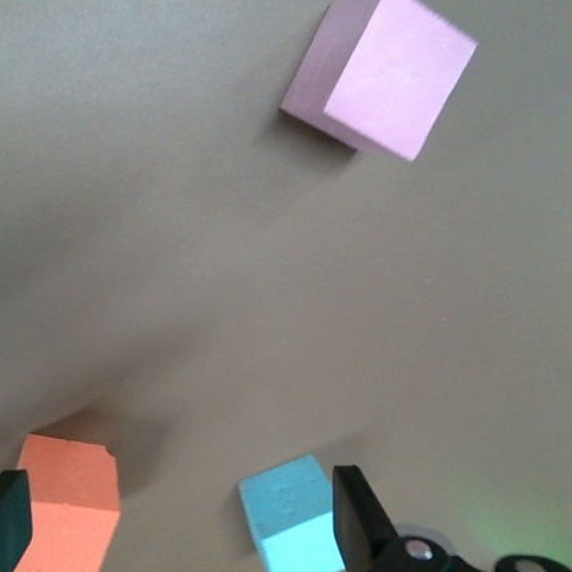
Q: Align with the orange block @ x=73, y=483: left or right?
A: Left
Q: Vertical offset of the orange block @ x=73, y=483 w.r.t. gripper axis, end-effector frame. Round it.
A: 3 inches down
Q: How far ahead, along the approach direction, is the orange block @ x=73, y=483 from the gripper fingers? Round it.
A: 5 inches
